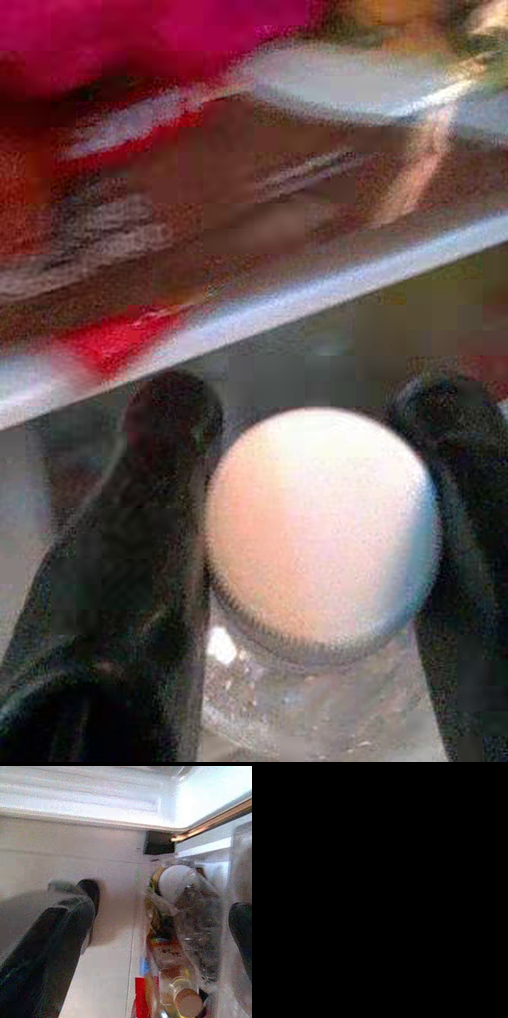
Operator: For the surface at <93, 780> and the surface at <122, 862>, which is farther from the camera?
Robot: the surface at <122, 862>
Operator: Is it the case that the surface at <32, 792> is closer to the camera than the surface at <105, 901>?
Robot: yes
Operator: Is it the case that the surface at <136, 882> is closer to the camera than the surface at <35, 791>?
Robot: no
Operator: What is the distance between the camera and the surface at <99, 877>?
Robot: 24.0 inches
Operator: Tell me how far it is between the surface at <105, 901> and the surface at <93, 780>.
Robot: 13.8 inches
